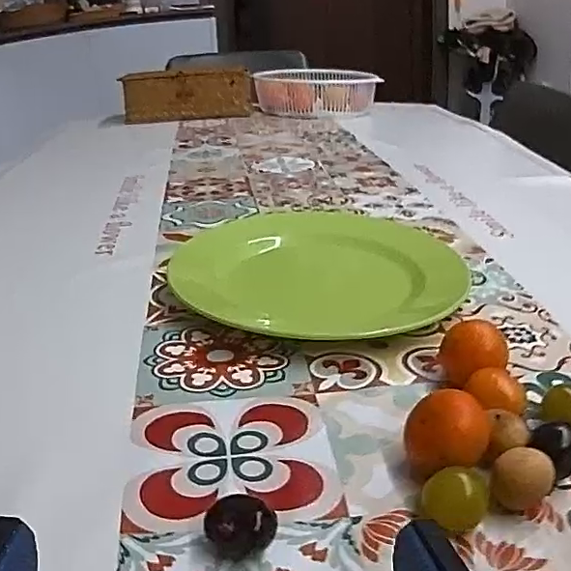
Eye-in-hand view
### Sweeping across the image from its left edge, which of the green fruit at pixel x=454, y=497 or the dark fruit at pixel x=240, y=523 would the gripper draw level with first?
The dark fruit

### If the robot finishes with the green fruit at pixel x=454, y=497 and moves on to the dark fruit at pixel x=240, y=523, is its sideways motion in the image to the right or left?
Left

